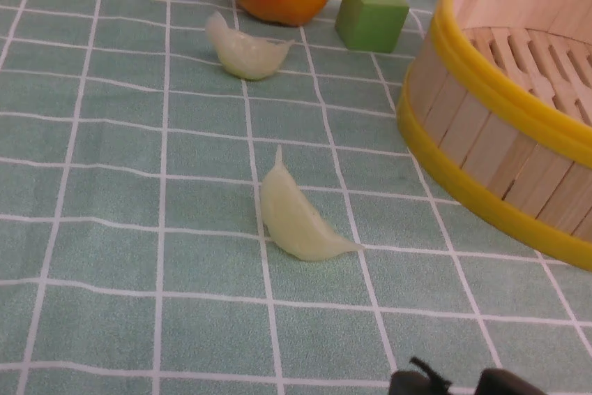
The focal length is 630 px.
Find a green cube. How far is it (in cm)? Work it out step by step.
Position in the image: (370, 19)
Edges: (335, 26), (402, 26)
Apparent size = 402 - 335 = 67 px
Real size ≈ 4.6 cm
Distance = focal length · real size / apparent size = 630 · 4.6 / 67 = 43.3 cm
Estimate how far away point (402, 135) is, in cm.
37.4
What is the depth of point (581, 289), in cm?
30.3
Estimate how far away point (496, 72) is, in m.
0.304
